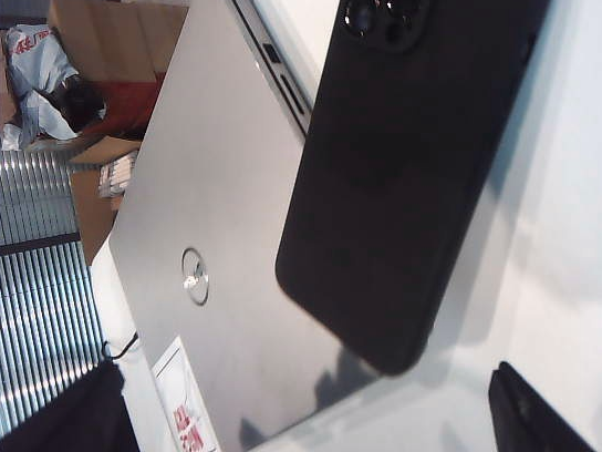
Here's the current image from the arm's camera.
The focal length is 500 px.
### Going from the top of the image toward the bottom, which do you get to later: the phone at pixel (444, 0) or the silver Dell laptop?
The silver Dell laptop

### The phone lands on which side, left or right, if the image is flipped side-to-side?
Left

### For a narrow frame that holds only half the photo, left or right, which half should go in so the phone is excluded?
Left

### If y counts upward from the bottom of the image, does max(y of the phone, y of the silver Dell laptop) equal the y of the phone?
Yes

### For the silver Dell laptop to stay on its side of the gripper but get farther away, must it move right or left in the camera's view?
Left

